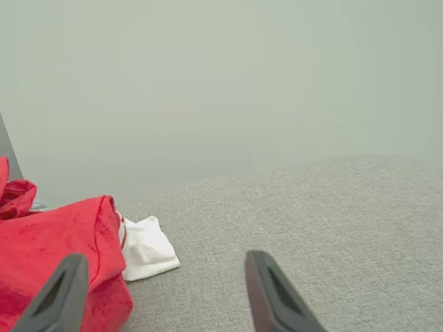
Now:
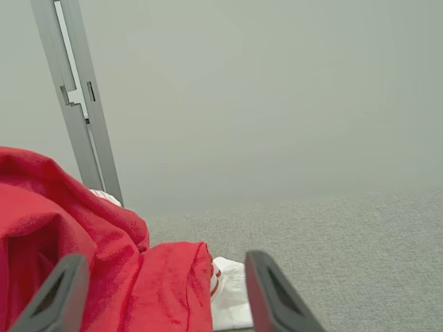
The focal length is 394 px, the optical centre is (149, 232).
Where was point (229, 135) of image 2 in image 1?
[131, 121]
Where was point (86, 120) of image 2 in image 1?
out of view
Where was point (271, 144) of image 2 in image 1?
[174, 128]
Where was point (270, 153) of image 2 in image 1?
[173, 137]
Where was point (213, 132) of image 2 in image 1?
[114, 118]
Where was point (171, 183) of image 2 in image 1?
[77, 173]
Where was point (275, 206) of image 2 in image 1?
[167, 188]
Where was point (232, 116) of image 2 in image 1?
[132, 101]
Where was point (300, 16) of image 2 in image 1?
out of view
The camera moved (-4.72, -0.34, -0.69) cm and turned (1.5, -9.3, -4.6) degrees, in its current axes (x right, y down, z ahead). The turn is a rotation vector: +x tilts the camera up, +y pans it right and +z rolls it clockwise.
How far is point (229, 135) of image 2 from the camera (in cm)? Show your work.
In image 1: (131, 121)
Lens distortion: small
With the camera's turn undone = (131, 121) rotated by (-1.5, 9.3, 4.6) degrees = (204, 133)
Parallax in x = 204 - 229 = -25 px
Pixels from centre = 204 - 149 = 55 px
Depth = (focal length × move right - pixels from centre × move ahead) / parallax = (394 × (-4.72) - 55 × (-0.69)) / (-25) = (-1859.68 - (-37.95)) / (-25) = -1821.73 / (-25) = 72.9 cm
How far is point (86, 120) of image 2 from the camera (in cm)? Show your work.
In image 1: out of view, so can't triangulate
Depth ≈ 74.9 cm
